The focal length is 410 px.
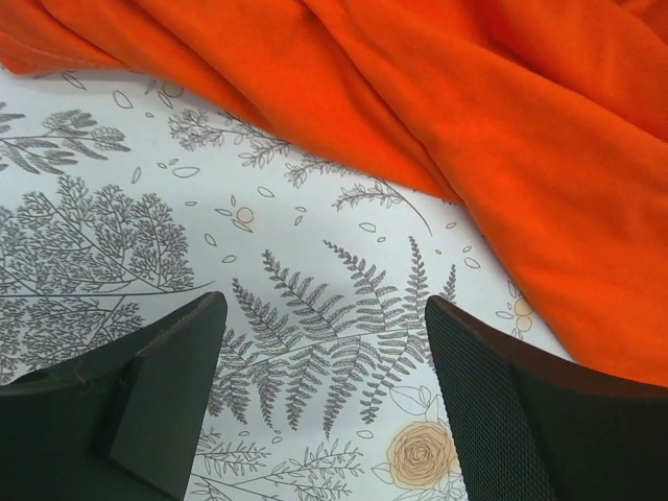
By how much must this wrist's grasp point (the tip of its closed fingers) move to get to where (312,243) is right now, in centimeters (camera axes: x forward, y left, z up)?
(4.6, 0.5, 2.3)

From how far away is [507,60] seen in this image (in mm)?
163

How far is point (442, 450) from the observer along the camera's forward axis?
224 millimetres

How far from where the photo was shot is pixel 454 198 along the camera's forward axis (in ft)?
0.663

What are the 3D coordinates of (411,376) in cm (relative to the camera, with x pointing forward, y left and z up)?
(21.4, -4.5, -6.4)

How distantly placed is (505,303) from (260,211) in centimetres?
13.8

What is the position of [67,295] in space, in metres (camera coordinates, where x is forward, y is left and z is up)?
(0.178, 0.114, -0.018)

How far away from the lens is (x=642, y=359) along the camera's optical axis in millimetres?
227

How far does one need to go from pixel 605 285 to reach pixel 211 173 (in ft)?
0.694

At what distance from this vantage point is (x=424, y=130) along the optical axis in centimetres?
17.4

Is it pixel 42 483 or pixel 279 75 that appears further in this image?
pixel 279 75

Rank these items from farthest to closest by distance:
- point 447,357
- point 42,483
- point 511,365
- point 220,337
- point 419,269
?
point 419,269
point 220,337
point 447,357
point 511,365
point 42,483

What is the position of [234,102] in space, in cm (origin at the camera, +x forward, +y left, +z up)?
(17.1, 3.8, 6.3)

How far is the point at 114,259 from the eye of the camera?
0.180m

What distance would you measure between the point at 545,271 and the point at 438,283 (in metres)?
0.054

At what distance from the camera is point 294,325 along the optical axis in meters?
0.199

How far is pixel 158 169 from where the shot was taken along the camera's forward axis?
178 mm

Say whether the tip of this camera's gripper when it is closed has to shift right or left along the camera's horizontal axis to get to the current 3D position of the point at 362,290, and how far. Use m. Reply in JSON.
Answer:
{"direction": "right", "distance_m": 0.020}

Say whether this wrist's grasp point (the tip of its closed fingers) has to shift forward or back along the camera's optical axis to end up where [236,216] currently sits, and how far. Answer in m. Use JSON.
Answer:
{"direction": "forward", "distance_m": 0.038}

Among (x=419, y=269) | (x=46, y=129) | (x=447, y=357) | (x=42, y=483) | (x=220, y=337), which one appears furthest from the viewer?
(x=419, y=269)

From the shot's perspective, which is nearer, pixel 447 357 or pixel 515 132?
pixel 447 357

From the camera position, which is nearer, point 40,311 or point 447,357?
point 447,357

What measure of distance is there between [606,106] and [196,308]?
194mm

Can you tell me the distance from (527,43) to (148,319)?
0.204m

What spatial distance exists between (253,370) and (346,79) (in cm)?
13.9

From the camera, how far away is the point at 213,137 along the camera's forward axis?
0.592 feet

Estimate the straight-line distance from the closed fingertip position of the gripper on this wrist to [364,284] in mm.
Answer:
57
